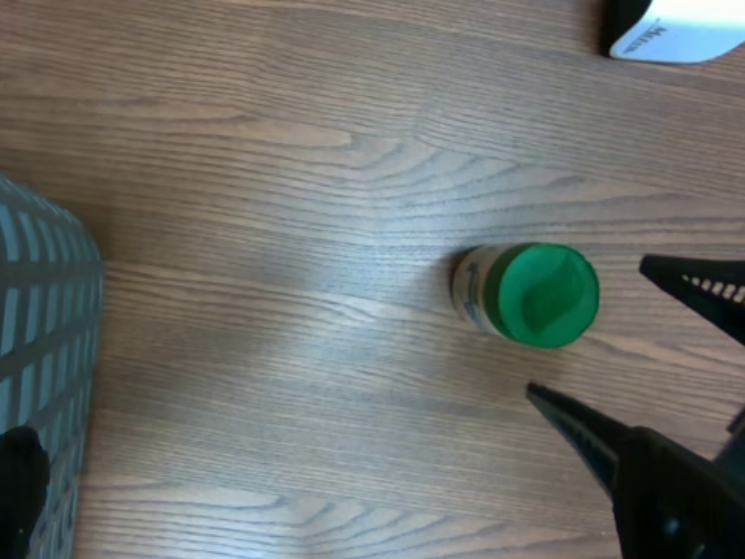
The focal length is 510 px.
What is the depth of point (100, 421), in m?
0.38
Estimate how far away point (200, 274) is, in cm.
38.0
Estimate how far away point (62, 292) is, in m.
0.26
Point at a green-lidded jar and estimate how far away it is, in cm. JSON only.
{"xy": [526, 289], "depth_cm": 30.8}
